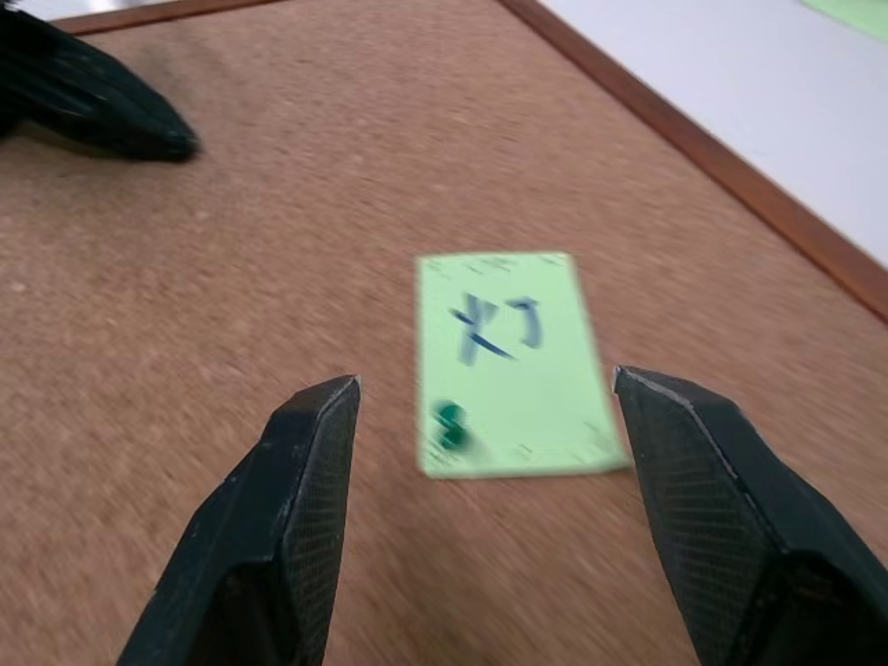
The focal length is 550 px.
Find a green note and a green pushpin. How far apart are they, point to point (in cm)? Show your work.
Green note: at (514, 389), depth ≈ 14.8 cm
Green pushpin: at (451, 415), depth ≈ 13.6 cm
Gap across the image ≈ 1.8 cm
Depth gap = 14.8 - 13.6 = 1.2 cm
Straight-line distance = √(gap across the image² + depth gap²) = √(1.8² + 1.2²) = 2.2 cm
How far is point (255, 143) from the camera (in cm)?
21.3
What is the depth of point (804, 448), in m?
0.139
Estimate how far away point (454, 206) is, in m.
0.193
